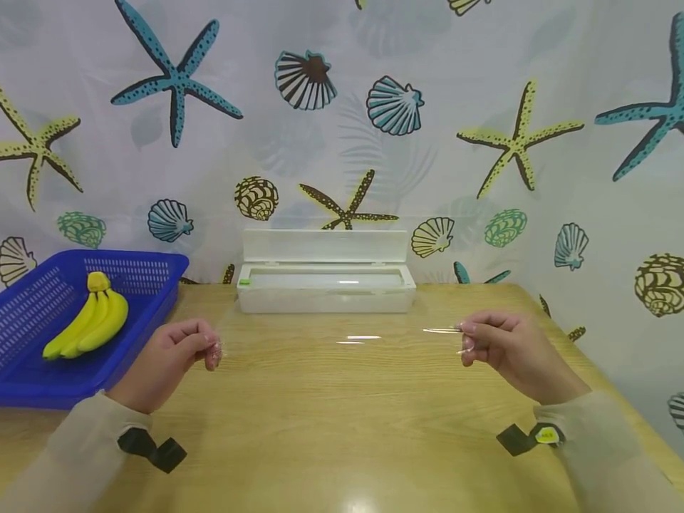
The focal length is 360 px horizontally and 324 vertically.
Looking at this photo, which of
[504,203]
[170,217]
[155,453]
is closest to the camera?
[155,453]

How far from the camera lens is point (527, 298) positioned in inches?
31.27

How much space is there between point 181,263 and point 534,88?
69.5cm

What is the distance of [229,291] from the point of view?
753mm

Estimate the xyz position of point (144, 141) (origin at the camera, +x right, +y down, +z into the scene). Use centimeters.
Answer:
(-33.1, -21.3, 58.1)

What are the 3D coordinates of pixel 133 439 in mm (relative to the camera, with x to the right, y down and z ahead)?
(-199, 194, 331)

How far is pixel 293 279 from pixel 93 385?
0.38m

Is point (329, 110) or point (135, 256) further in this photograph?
point (135, 256)

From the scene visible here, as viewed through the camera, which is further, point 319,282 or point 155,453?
point 319,282

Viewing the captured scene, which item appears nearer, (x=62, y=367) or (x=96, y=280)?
(x=62, y=367)

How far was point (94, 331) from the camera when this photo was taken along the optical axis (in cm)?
56.5

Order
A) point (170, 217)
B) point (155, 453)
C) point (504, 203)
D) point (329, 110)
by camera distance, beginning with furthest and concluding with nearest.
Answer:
point (504, 203), point (170, 217), point (329, 110), point (155, 453)

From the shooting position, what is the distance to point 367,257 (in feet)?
2.43

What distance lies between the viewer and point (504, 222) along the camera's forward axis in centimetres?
74.7

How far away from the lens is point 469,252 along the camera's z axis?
2.588 ft

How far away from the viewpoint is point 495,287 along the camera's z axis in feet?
2.73

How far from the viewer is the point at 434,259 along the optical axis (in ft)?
2.60

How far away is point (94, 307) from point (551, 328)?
85.1 centimetres

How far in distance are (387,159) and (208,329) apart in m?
0.44

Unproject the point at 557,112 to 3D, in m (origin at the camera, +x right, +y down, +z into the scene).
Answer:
(0.362, -0.269, 0.623)

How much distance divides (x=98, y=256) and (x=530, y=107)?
2.807ft

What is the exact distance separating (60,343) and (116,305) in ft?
0.37

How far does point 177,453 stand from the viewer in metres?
0.35
